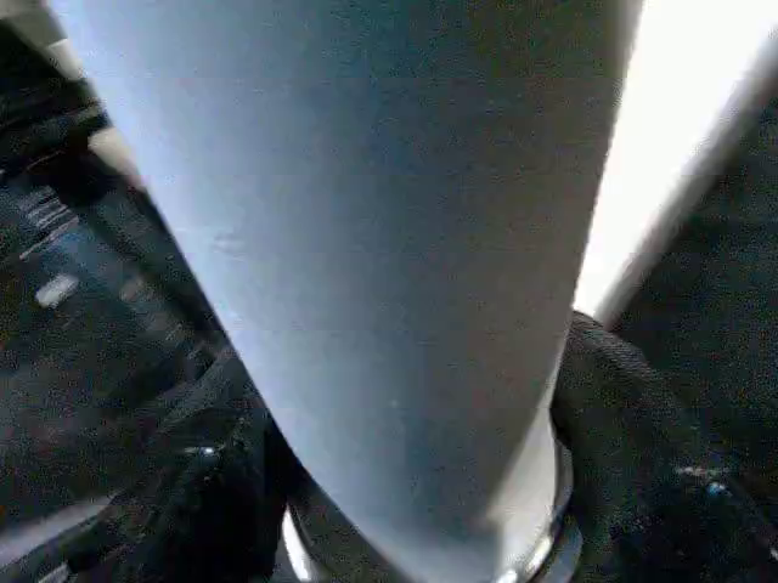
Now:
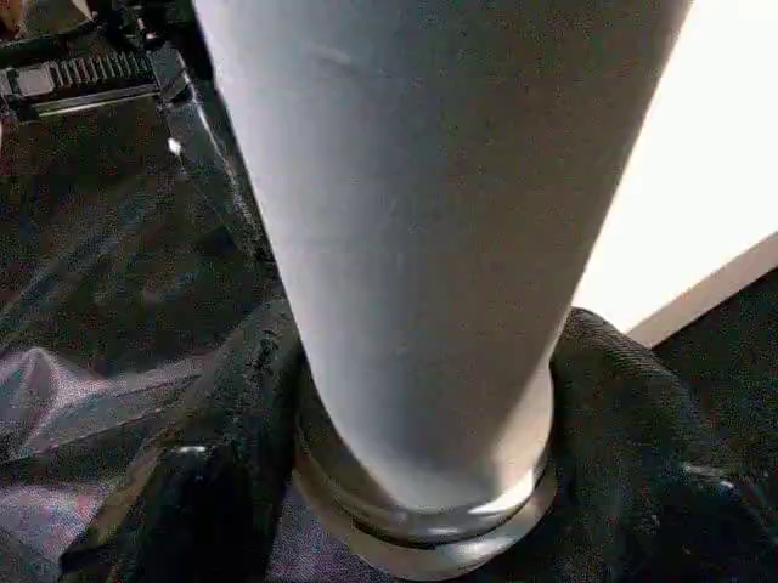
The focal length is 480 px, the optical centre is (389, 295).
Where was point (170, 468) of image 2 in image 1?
on the gripper
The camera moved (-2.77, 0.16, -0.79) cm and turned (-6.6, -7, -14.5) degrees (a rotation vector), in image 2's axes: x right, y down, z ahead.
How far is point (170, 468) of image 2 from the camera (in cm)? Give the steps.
Match in image 1: it moves with the camera, so can't triangulate
Depth by eye ≈ 6.1 cm
